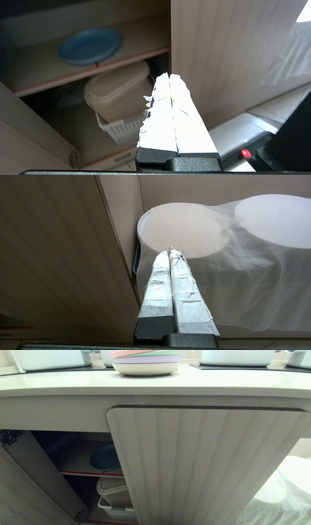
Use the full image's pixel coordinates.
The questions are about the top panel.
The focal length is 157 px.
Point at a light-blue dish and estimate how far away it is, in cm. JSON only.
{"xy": [89, 46], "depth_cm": 53.0}
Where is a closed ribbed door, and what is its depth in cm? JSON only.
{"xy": [218, 53], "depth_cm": 42.1}
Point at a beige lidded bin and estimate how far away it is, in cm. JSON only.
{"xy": [117, 92], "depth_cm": 51.5}
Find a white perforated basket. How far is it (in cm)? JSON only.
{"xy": [118, 129], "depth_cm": 61.3}
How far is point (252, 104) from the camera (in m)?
0.81
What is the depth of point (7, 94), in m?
0.38
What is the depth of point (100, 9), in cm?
59.0
